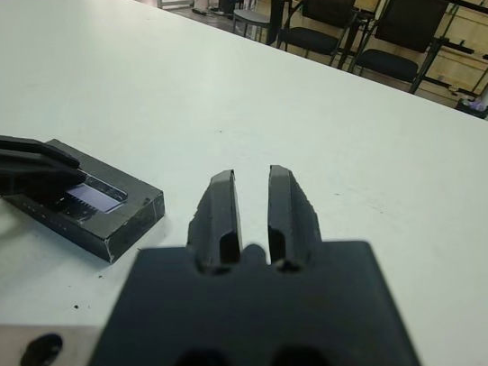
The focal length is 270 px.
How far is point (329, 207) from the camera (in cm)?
25.3
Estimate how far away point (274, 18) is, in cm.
219.8
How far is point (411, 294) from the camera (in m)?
0.20
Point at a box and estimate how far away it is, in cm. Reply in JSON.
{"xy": [115, 224], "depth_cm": 17.3}
